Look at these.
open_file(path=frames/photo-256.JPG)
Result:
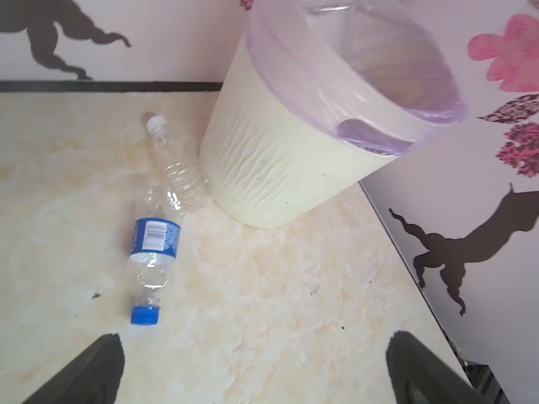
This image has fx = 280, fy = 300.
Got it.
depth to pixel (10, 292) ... 11.3 inches
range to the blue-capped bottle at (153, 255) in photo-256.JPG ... 13.2 inches
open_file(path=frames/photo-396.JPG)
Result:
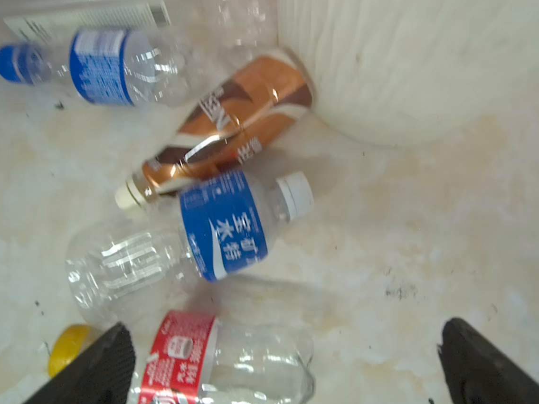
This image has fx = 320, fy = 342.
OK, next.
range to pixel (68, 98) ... 11.3 inches
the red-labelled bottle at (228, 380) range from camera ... 7.9 inches
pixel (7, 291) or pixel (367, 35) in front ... pixel (367, 35)
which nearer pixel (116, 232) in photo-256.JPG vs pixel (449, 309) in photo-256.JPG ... pixel (116, 232) in photo-256.JPG
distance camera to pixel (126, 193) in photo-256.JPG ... 15.5 inches
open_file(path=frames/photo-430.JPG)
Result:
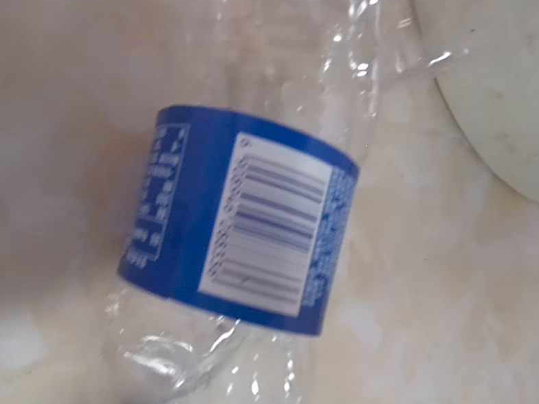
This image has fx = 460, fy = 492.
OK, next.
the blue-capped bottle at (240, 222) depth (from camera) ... 4.0 inches
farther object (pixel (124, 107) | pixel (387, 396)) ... pixel (387, 396)
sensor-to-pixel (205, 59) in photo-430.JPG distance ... 6.2 inches
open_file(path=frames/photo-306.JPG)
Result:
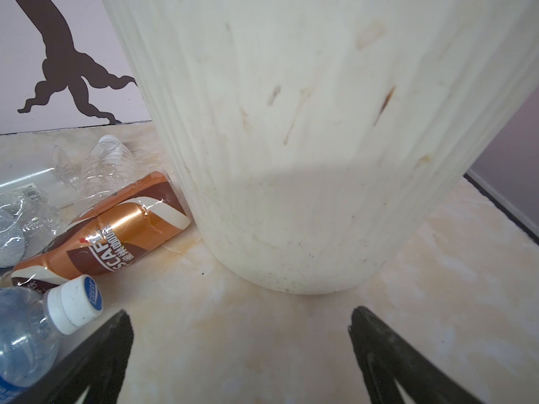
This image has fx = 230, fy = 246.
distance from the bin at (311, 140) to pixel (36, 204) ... 10.6 inches
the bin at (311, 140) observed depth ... 3.3 inches
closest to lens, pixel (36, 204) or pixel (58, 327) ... pixel (58, 327)
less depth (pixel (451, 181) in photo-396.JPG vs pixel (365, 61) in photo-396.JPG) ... pixel (365, 61) in photo-396.JPG
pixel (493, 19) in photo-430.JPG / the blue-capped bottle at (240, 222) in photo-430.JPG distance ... 5.5 inches
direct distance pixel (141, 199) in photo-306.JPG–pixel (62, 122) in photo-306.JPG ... 16.5 inches
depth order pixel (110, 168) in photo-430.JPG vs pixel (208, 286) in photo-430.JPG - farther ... pixel (110, 168) in photo-430.JPG
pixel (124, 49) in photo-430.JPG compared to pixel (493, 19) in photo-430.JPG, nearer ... pixel (124, 49) in photo-430.JPG
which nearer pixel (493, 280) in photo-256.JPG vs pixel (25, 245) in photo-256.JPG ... pixel (25, 245) in photo-256.JPG
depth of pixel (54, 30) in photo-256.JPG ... 14.7 inches
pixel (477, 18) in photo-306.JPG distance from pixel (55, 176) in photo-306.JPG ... 13.0 inches
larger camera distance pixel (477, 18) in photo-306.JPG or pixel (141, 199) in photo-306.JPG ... pixel (141, 199) in photo-306.JPG
